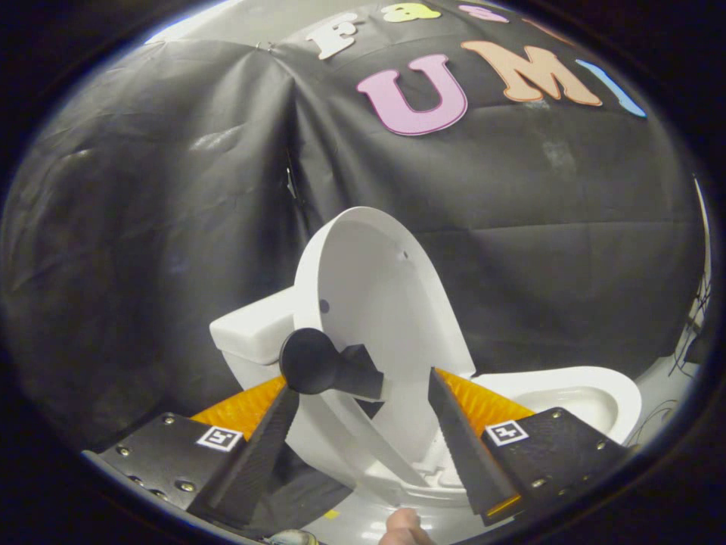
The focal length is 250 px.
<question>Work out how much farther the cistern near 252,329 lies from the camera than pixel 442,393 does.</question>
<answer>6.1 cm</answer>
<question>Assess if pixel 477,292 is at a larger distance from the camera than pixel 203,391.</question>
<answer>yes</answer>
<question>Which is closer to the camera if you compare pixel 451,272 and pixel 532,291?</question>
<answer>pixel 532,291</answer>
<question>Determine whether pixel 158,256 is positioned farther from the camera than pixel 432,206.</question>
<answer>no</answer>
